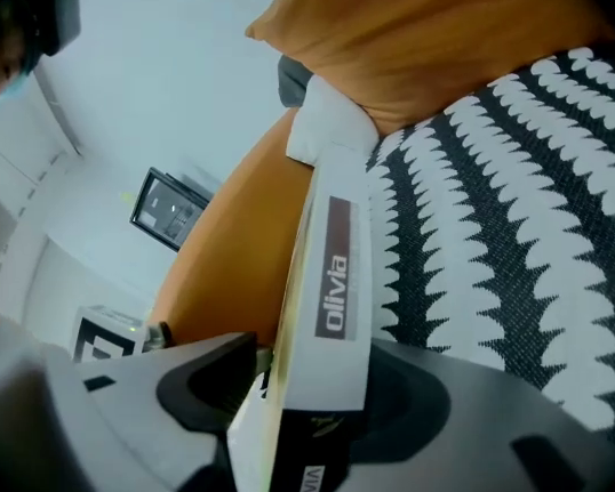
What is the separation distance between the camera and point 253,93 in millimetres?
453

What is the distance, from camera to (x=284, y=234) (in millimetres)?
276

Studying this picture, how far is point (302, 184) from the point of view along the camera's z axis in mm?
311

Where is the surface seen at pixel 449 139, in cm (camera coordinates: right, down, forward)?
(15.0, -11.3, 13.6)

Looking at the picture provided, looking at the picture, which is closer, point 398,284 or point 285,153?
point 398,284

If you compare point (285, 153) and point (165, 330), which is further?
point (285, 153)

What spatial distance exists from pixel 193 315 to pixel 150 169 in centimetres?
101.5

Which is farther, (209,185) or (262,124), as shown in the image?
(209,185)

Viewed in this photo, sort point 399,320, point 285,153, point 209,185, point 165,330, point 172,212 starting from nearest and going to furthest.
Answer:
point 399,320 < point 165,330 < point 285,153 < point 172,212 < point 209,185

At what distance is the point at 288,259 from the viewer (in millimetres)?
275

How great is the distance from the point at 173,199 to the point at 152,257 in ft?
3.804

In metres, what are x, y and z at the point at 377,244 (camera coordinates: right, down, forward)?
(0.067, -0.001, 0.160)

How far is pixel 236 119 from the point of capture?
1.842 feet

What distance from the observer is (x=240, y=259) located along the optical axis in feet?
0.755

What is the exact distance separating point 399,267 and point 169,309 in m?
0.257

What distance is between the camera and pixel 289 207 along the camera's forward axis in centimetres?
28.8

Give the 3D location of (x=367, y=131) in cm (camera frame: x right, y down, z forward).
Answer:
(10.9, -20.8, 27.4)

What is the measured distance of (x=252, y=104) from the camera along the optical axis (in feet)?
1.618

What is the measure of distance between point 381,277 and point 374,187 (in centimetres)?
12.1

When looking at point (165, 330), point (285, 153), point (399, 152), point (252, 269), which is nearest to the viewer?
point (165, 330)

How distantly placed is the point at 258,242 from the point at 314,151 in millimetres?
187

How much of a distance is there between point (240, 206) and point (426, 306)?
0.816ft

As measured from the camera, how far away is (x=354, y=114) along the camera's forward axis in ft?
0.844
